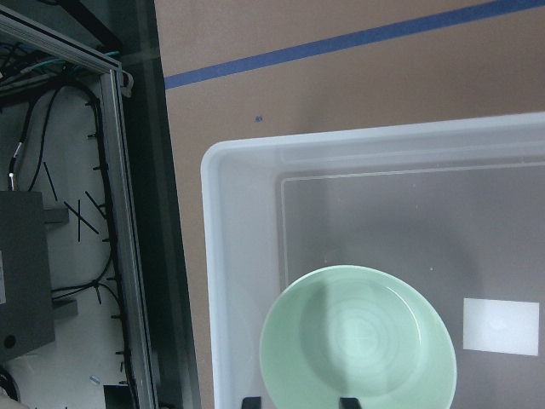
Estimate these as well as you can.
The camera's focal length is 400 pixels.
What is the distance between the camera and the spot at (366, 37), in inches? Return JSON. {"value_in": 11.2}
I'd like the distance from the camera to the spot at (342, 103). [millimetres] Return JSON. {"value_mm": 290}
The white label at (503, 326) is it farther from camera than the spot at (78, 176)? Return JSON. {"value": false}
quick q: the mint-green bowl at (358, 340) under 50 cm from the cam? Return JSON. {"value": true}
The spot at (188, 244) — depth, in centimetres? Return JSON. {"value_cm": 33.1}
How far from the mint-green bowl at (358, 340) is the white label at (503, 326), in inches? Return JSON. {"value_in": 3.8}
